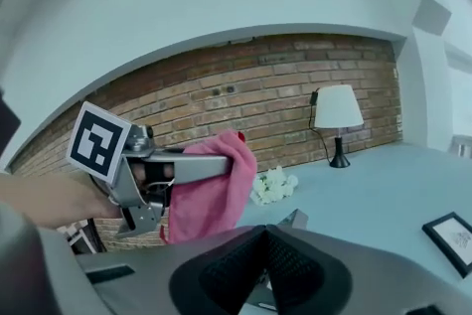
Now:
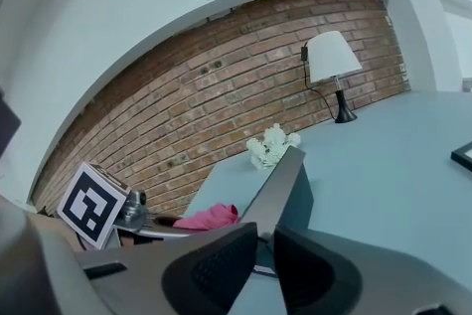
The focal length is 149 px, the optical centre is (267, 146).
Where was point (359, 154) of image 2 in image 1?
[347, 209]
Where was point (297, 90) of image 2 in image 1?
[300, 129]
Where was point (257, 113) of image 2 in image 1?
[259, 143]
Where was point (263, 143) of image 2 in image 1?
[264, 182]
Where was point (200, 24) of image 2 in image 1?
[220, 45]
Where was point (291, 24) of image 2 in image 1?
[307, 64]
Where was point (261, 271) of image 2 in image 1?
[265, 306]
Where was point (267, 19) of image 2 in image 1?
[286, 55]
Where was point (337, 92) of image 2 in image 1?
[336, 138]
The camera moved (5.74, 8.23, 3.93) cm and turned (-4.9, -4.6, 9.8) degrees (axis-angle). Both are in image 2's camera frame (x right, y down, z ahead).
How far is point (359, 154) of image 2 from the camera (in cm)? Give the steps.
Match in image 1: (347, 209)
Lens distortion: too large to triangulate
Estimated depth: about 31.6 cm
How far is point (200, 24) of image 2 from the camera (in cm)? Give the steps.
Match in image 1: (220, 45)
Lens distortion: too large to triangulate
Estimated depth: about 55.6 cm
